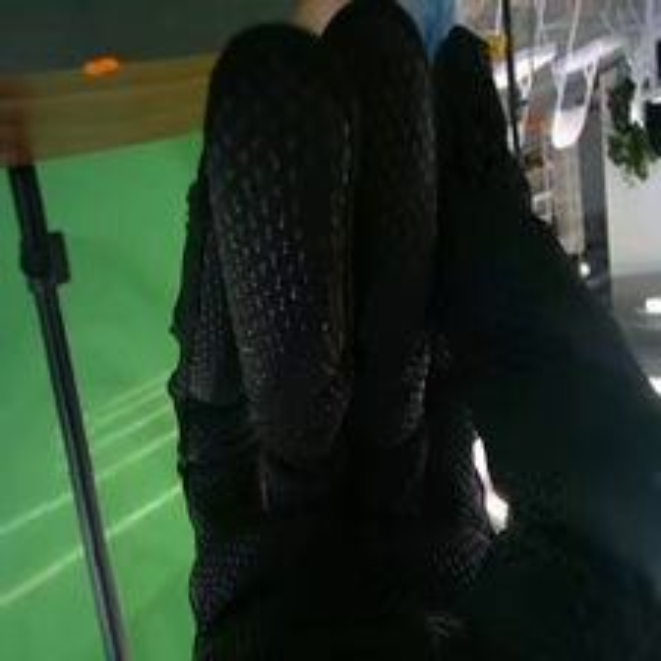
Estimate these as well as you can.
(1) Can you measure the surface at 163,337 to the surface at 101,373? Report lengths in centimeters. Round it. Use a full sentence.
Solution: The real-world distance between the surface at 163,337 and the surface at 101,373 is approximately 19 centimeters.
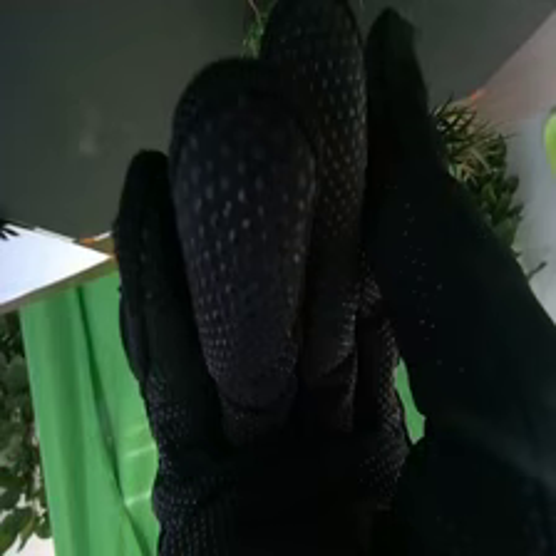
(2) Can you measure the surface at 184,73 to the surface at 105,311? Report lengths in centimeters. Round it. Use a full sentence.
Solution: The real-world distance between the surface at 184,73 and the surface at 105,311 is approximately 130 centimeters.
